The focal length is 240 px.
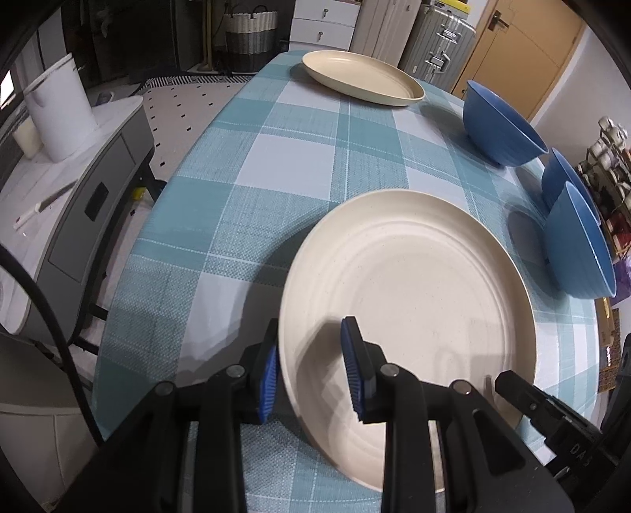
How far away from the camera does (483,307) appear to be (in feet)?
0.485

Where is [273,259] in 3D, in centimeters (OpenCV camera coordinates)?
(-2.5, -0.2, 15.3)

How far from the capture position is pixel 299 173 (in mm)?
190

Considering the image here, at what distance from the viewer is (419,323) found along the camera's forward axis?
0.139 m

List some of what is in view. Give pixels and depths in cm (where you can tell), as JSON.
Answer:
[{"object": "grey side cabinet", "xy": [79, 190]}, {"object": "white jug", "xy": [59, 110]}, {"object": "suitcase", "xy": [437, 43]}, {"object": "checked tablecloth", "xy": [275, 165], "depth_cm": 19.0}, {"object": "basket", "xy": [250, 36]}]

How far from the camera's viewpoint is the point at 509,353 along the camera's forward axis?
132 millimetres

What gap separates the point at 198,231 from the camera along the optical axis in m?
0.152

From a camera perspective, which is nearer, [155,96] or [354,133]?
[354,133]

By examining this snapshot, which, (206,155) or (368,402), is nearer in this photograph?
(368,402)

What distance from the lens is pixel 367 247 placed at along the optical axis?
0.150m

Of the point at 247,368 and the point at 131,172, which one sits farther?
the point at 131,172

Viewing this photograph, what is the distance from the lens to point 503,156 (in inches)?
9.49

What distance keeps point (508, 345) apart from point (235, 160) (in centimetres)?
27.2

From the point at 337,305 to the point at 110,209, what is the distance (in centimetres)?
52.1

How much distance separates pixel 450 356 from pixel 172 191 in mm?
236

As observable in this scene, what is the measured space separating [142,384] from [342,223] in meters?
0.157

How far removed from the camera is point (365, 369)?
0.080 meters

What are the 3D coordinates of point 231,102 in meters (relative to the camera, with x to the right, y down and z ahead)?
(-0.097, -0.187, 0.228)
